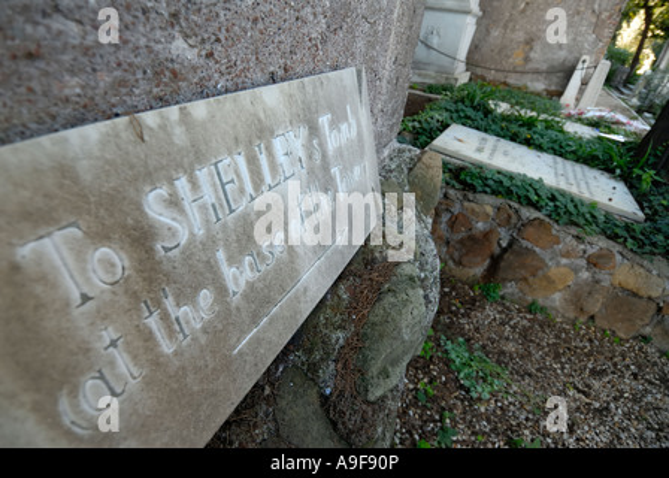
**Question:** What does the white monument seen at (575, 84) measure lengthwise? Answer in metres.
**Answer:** 0.61 m

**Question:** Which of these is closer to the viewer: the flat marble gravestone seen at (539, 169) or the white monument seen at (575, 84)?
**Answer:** the flat marble gravestone

